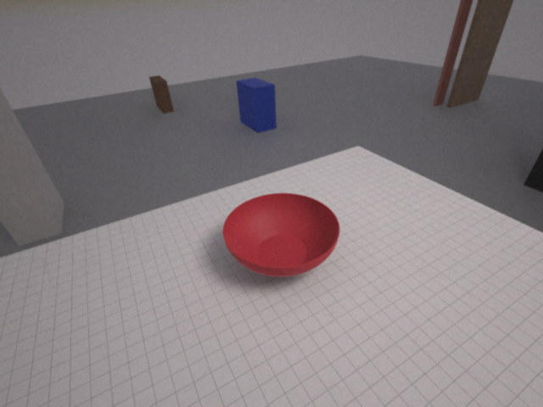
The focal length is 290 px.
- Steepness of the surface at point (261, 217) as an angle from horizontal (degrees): 47
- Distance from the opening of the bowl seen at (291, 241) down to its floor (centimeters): 3.9
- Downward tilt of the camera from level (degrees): 35
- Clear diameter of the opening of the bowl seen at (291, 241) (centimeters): 11.9
